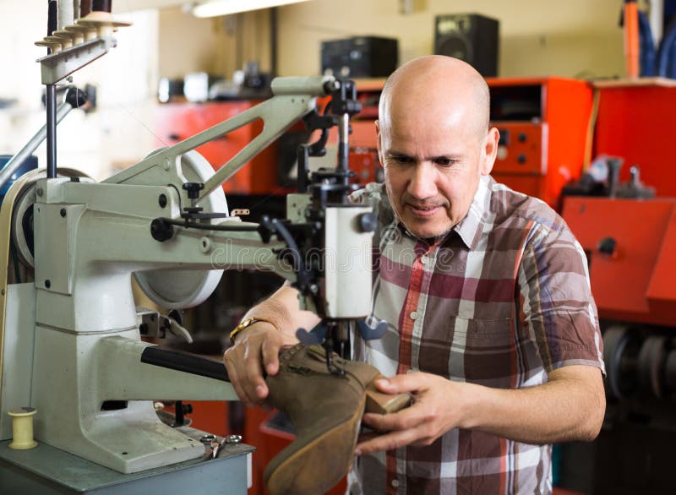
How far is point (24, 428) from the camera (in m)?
1.381
